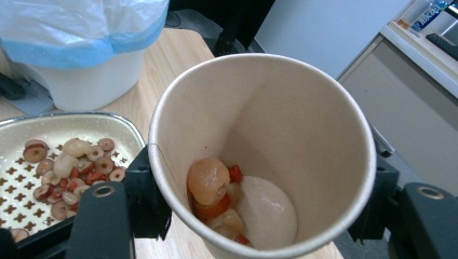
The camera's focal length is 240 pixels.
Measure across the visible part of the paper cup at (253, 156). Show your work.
Real span: about 6.7 cm
Opposite edges: (149, 156), (375, 156)
Span in pixels = 375 - 149 = 226 px
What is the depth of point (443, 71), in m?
1.022
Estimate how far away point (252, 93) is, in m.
0.116
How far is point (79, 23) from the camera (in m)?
0.248
